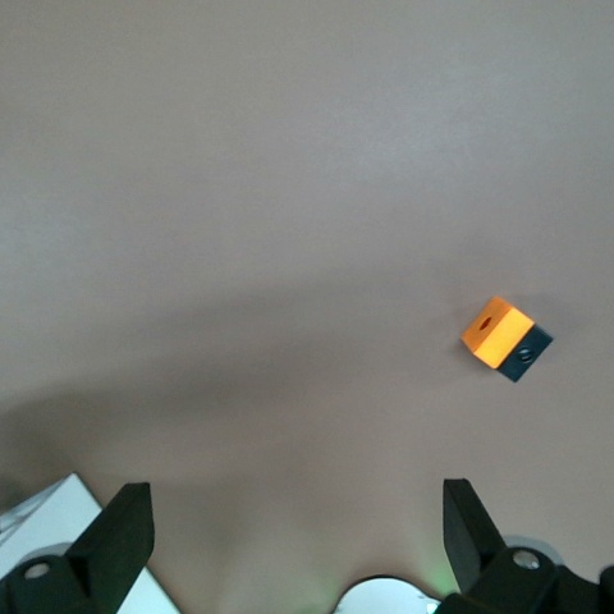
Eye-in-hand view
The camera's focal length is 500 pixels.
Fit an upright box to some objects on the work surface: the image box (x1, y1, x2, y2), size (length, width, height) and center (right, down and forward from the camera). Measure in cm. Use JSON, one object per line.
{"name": "orange and black block", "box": [462, 297, 553, 381], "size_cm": [7.3, 7.2, 7.5], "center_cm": [24.3, 3.5, 60.8]}

